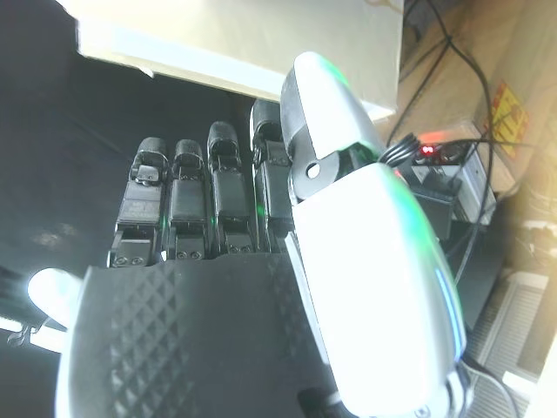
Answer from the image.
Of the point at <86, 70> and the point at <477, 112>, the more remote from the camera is the point at <86, 70>.
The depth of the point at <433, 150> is 0.441 metres.
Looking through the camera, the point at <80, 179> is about 0.503 metres away.
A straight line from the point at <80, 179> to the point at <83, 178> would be 0.007 metres long.
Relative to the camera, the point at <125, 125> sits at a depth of 0.542 metres.
